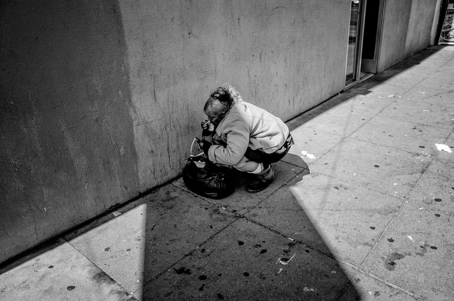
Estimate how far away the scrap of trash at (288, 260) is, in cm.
292.2
